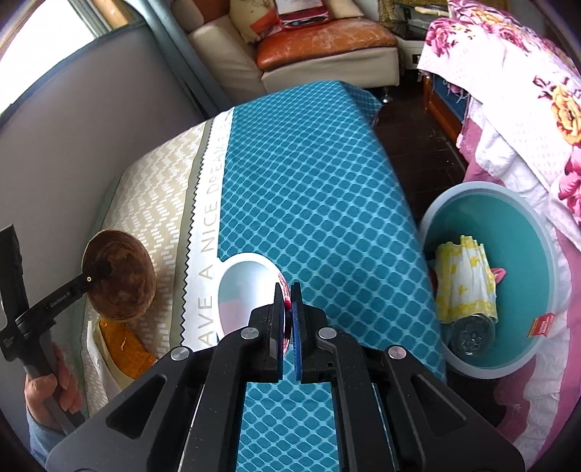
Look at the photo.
Tell me whether the white paper cup at [243, 287] is closer to the camera than pixel [273, 231]. Answer yes or no.
Answer: Yes
Tell me the distance between the camera and the yellow-white wrapper at [464, 280]. (Unit: centimeters)
Answer: 23.3 centimeters
how far away is the sofa at [327, 50] from the camera in this shot
(Unit: centimeters)
Answer: 67.6 centimeters
How far is the yellow-white wrapper at [464, 280] to pixel [325, 151], in centimeters?
Answer: 25.7 centimeters
how much farther is pixel [342, 89] compared to pixel [452, 299]
(Unit: centimeters)
Answer: 5.5 centimeters
Compute the depth of pixel [357, 190] in camera coordinates. (Unit: centimeters)
Answer: 19.6 centimeters
Would you say pixel [325, 151] lies more than 40 centimeters from where the camera is? Answer yes or no.
Answer: No
Please tell me the depth of pixel [402, 142] as seen from the camera. (Unit: centimeters)
Answer: 82.6 centimeters
